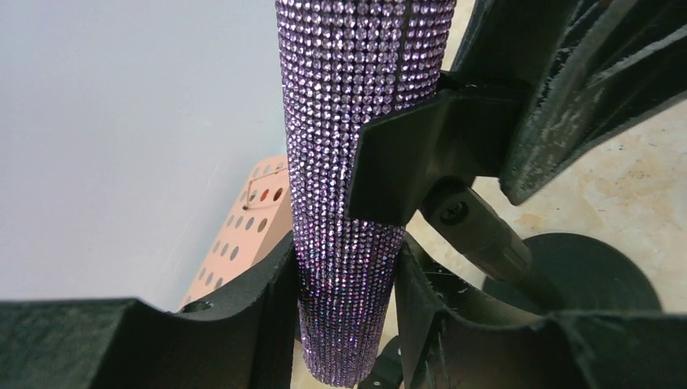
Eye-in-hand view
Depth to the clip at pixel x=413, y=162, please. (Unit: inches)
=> 3.5 in.
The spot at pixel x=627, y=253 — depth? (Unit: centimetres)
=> 23.9 cm.
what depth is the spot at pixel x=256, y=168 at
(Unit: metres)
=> 0.569 m.
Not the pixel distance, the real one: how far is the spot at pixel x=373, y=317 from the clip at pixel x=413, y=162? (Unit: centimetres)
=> 6.5 cm.
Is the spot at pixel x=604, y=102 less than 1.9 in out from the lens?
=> Nope.
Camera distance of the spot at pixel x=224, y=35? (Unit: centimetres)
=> 57.8 cm.
